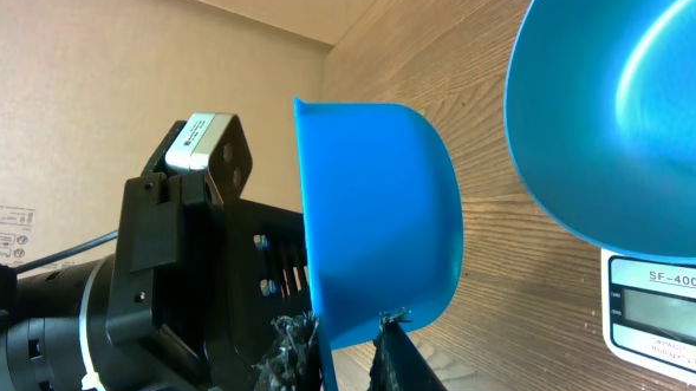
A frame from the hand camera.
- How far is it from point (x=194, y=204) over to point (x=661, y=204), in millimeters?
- Around 211 millimeters
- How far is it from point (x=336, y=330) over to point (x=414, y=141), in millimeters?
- Around 58 millimeters
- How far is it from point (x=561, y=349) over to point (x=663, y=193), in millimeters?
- Around 144 millimeters
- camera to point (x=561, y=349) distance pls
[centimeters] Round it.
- Around 27 centimeters
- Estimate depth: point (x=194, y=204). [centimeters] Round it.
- Around 13 centimeters
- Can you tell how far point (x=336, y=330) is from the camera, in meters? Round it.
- Around 0.10 meters
